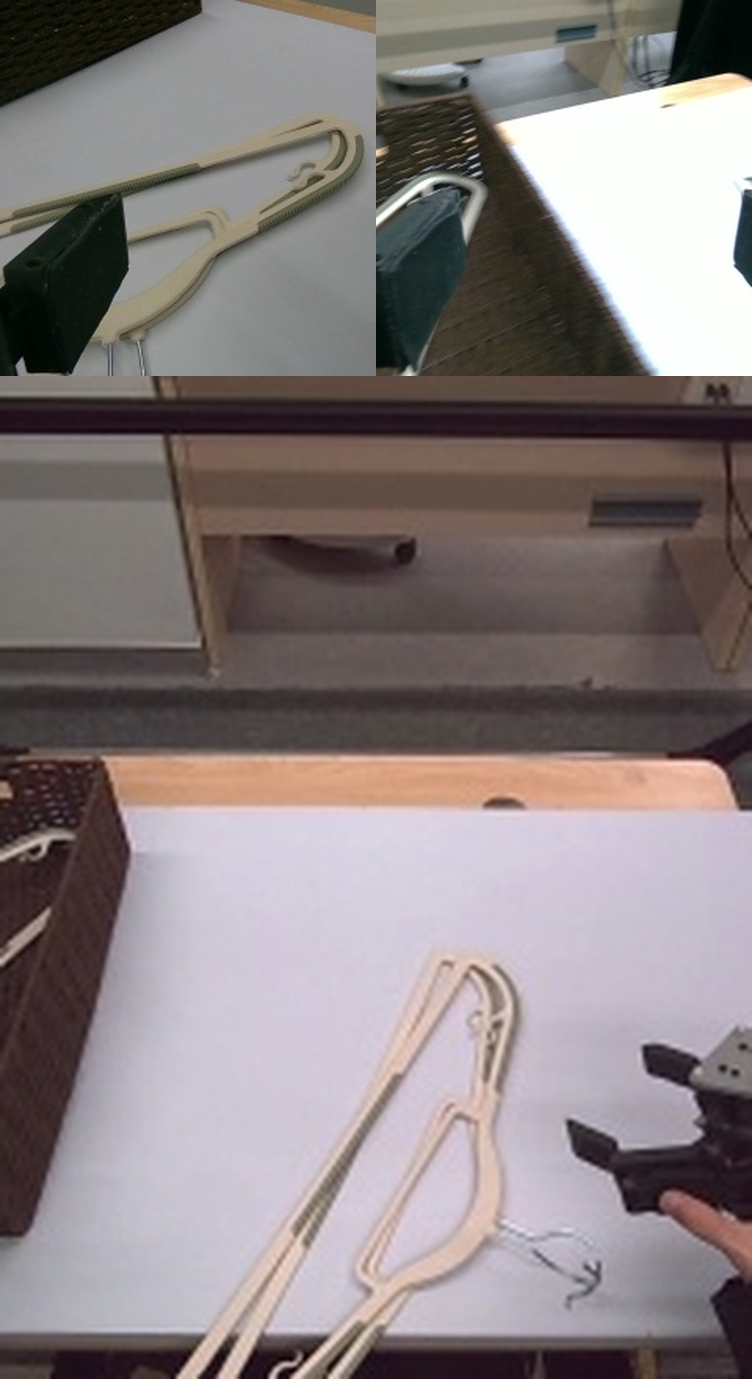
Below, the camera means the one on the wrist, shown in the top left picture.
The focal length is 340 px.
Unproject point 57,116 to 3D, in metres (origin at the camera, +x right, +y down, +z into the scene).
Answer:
(-0.136, -0.075, 0.380)

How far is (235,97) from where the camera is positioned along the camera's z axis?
348 mm

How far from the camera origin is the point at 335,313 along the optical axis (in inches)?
7.17

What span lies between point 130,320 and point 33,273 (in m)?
0.152

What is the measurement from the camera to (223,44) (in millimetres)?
436

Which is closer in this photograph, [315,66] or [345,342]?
[345,342]

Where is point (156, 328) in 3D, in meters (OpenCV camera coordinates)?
(-0.018, 0.081, 0.200)

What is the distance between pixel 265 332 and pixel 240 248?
0.058 metres

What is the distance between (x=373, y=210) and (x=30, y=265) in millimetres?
221

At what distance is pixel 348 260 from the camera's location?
0.202 meters

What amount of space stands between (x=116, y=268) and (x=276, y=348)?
125mm

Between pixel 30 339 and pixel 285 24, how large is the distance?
0.483m

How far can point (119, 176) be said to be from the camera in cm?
29.7

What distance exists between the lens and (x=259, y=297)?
0.200m

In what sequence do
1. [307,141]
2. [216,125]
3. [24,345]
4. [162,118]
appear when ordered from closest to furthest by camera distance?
1. [24,345]
2. [307,141]
3. [216,125]
4. [162,118]

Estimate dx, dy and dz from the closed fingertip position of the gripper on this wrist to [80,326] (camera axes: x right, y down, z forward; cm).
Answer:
(-4.7, 2.3, -3.4)

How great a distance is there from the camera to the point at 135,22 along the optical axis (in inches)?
18.11

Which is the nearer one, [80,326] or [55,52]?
[80,326]

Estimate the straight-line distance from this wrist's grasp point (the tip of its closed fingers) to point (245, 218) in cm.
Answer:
13.1

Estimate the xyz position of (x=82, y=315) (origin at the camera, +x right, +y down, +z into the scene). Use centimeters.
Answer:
(-2.2, 2.7, 7.7)

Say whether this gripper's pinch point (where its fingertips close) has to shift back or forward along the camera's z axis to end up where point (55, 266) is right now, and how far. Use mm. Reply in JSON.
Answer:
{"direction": "back", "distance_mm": 42}

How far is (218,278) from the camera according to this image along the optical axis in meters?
0.214

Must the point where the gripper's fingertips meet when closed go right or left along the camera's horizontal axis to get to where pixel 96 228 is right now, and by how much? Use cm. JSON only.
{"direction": "left", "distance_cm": 4.6}

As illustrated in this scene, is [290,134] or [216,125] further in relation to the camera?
[216,125]

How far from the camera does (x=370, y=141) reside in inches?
10.55

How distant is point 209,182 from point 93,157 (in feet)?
0.377

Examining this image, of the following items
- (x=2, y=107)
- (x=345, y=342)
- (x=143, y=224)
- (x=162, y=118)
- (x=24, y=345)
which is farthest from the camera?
(x=2, y=107)
